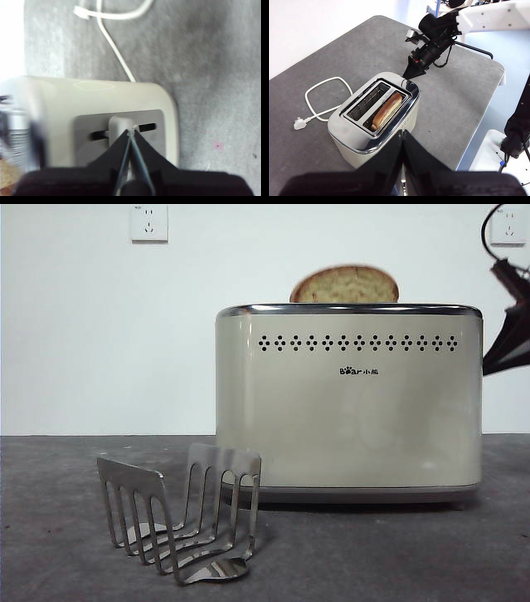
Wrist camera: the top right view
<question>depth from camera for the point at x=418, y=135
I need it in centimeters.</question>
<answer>about 63.1 cm</answer>
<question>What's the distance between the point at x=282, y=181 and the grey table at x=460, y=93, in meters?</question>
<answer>about 0.670 m</answer>
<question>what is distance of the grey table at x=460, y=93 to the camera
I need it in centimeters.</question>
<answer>about 75.5 cm</answer>
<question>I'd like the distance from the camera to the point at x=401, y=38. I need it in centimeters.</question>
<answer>about 98.1 cm</answer>
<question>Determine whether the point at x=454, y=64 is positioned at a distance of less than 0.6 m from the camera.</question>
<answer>no</answer>
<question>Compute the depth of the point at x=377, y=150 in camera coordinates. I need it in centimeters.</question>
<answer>about 41.5 cm</answer>
